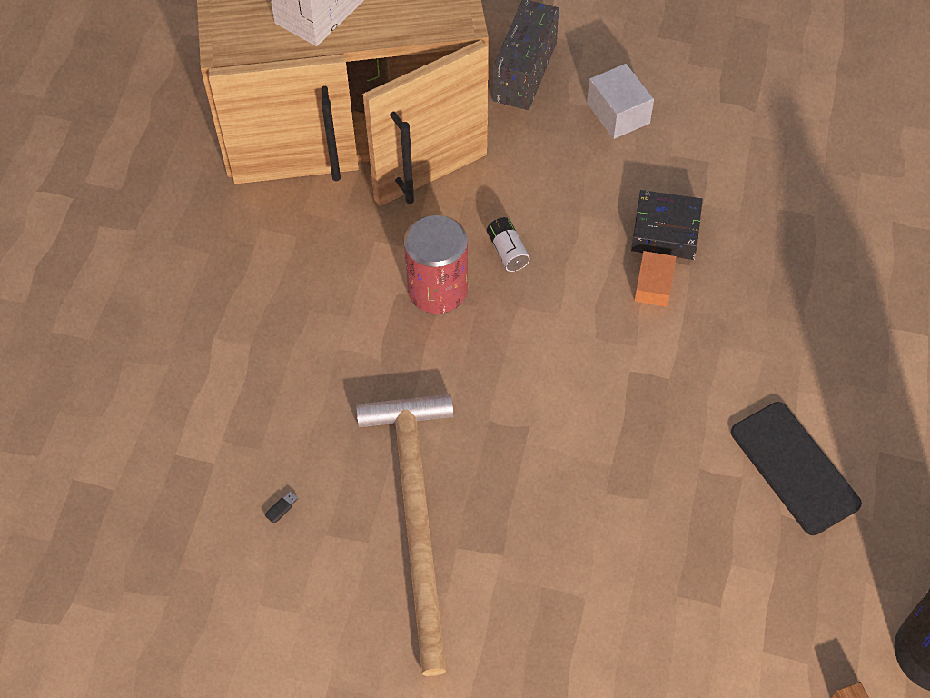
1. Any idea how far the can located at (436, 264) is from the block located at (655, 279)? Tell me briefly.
That's roughly 0.9 ft.
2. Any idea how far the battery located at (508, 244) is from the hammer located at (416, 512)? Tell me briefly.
That's roughly 1.2 ft.
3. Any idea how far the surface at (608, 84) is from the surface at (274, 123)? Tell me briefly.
That's roughly 1.4 ft.
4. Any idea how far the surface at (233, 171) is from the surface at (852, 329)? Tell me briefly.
That's roughly 2.6 ft.
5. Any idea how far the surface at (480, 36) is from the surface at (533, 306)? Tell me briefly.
That's roughly 1.1 ft.
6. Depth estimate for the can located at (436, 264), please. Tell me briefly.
Approximately 5.2 ft.
